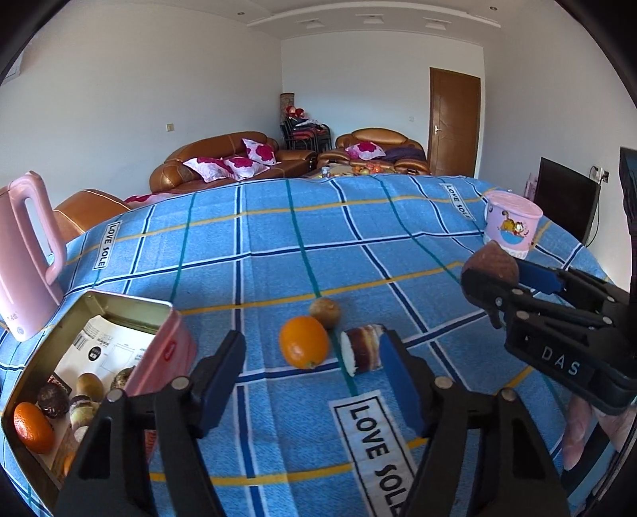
### If a robot that mixes up left and right were told to grab the one on the right in this view, which of the pink cup or the small brown kiwi-like fruit at pixel 323,309 would it grab?
The small brown kiwi-like fruit.

### Which side of the orange at pixel 303,341 would I tap, right or left as seen in the image, to move it farther from the pink cup?
Right.

### If the camera's far clipping plane were pulled steadily inward, which of the pink cup or the orange at pixel 303,341 would get clipped first?
The pink cup.

### In pixel coordinates where y counts downward from the top row, which of the pink cup or the orange at pixel 303,341 has the smaller y value?
The pink cup.

